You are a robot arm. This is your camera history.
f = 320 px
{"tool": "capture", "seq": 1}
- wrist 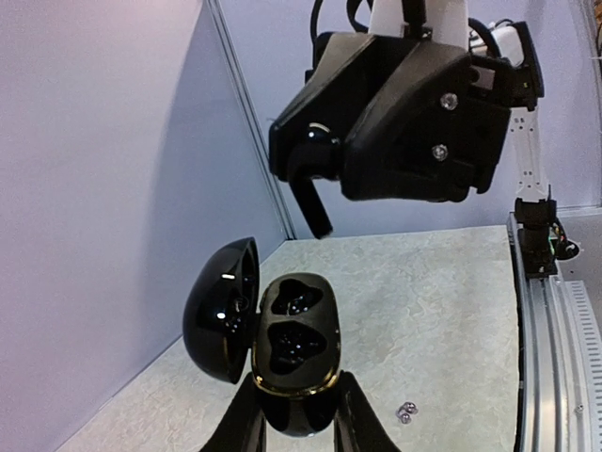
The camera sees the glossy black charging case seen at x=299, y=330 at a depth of 0.085 meters.
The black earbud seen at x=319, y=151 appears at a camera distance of 0.082 meters.
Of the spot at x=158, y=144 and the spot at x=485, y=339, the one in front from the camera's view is the spot at x=485, y=339.
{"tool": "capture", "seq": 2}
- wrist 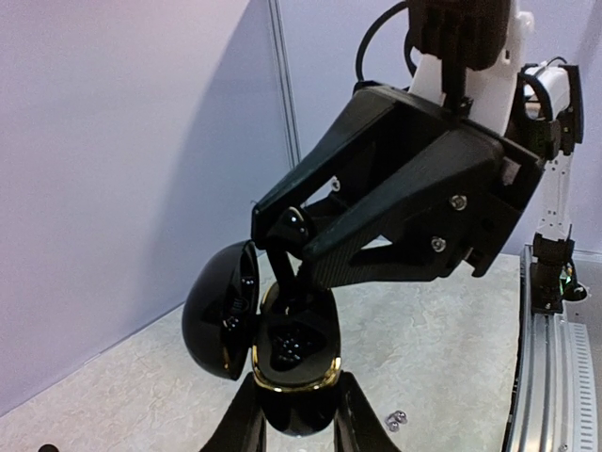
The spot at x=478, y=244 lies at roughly 0.127 meters from the camera.
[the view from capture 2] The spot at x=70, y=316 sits 0.516 meters from the camera.
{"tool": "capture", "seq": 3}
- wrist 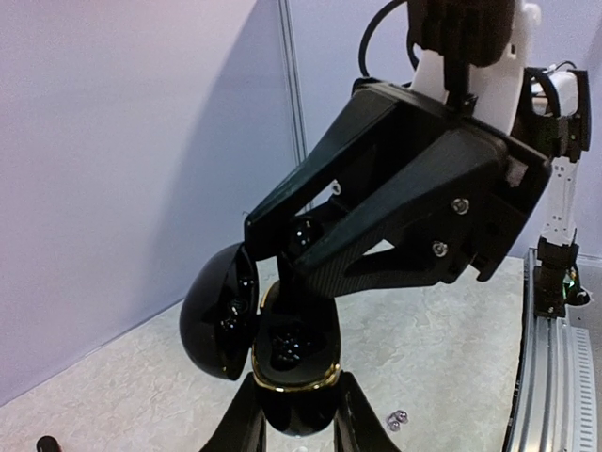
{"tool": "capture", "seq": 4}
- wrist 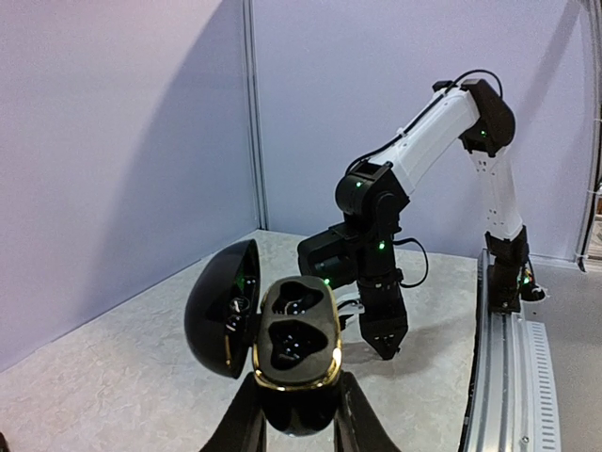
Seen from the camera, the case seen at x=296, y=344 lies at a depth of 0.082 meters.
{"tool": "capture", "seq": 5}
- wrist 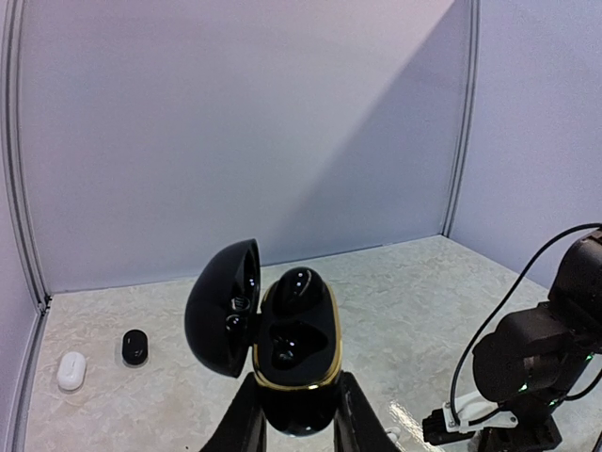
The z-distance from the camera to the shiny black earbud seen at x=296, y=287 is 0.090 meters.
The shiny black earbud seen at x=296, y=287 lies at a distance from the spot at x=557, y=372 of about 0.241 meters.
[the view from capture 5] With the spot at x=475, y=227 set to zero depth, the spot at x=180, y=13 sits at -0.477 meters.
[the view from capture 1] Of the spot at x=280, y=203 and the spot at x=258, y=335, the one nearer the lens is the spot at x=258, y=335.
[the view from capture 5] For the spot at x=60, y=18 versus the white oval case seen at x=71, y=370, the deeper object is the spot at x=60, y=18.
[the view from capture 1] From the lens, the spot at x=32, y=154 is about 0.470 meters away.
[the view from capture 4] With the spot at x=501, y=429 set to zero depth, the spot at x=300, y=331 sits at -0.202 meters.
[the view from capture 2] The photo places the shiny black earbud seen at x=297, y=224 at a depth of 0.106 meters.
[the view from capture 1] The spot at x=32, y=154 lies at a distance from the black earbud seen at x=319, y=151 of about 0.666 meters.
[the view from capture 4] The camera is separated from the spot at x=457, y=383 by 0.383 meters.
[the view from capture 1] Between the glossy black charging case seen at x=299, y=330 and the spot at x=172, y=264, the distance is 0.734 meters.
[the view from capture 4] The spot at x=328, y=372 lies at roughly 0.073 meters from the camera.
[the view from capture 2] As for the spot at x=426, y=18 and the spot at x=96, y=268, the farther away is the spot at x=96, y=268.
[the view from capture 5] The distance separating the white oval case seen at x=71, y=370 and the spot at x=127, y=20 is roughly 0.578 meters.
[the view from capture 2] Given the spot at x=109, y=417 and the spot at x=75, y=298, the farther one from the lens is the spot at x=75, y=298.
